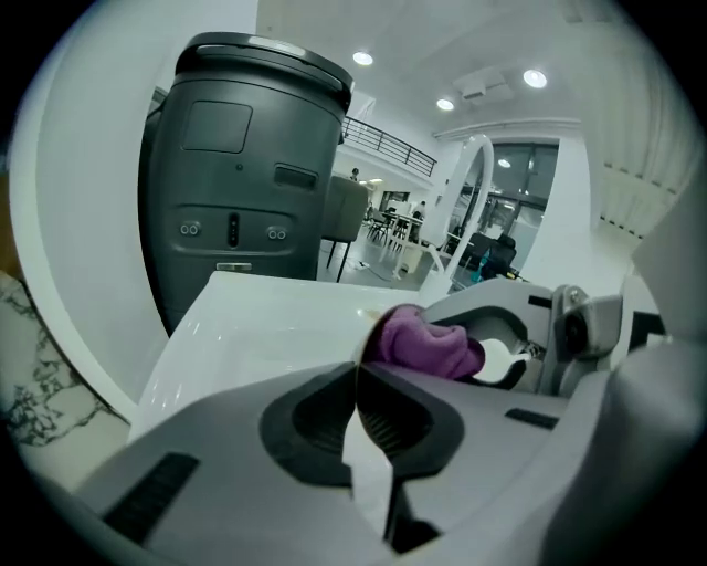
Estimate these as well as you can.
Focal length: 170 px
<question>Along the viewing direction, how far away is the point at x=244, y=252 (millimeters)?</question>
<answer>That's 396 millimeters.</answer>
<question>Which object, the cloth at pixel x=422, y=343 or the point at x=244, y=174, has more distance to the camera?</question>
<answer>It would be the point at x=244, y=174.</answer>
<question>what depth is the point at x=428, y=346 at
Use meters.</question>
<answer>0.090 meters.</answer>
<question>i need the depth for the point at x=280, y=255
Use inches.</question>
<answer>About 18.0 inches from the camera.</answer>
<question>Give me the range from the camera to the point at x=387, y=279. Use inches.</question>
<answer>About 73.4 inches from the camera.</answer>
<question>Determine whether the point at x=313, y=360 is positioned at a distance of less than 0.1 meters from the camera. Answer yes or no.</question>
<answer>no</answer>
